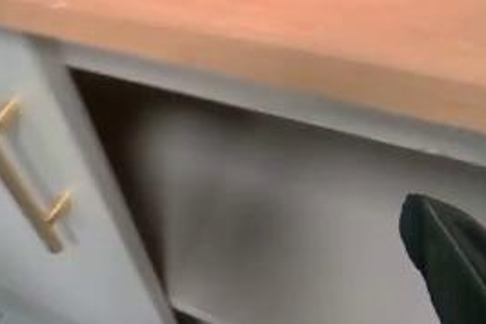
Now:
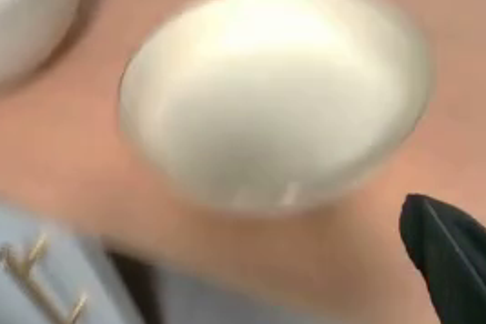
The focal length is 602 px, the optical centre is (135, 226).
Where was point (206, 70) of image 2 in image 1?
out of view
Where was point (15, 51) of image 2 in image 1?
out of view
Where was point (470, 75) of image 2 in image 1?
out of view
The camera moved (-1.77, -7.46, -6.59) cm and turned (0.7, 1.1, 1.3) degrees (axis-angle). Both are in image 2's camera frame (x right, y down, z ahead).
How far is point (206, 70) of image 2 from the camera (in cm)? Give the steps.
Match in image 1: out of view, so can't triangulate
Estimated depth ≈ 35.8 cm
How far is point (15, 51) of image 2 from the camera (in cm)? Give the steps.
Match in image 1: out of view, so can't triangulate
Estimated depth ≈ 35.9 cm
